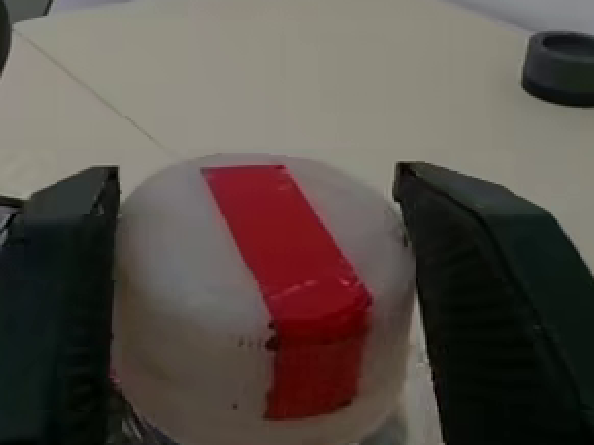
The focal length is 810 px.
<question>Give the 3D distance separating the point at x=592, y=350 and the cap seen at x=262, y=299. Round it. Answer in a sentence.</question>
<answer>Between the point at x=592, y=350 and the cap seen at x=262, y=299, the distance is 0.03 meters.</answer>
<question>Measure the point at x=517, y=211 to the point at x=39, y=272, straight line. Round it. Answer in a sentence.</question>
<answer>Measured in 3D, the distance from the point at x=517, y=211 to the point at x=39, y=272 is 0.05 meters.</answer>
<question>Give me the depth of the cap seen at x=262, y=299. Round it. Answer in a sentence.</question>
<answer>In camera coordinates, the cap seen at x=262, y=299 has a depth of 0.09 meters.</answer>
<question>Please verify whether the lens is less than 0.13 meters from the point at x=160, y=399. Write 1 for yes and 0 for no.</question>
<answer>1</answer>
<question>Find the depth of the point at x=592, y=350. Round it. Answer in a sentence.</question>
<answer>The depth of the point at x=592, y=350 is 0.07 meters.</answer>
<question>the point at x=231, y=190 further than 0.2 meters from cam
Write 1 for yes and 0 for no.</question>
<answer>0</answer>
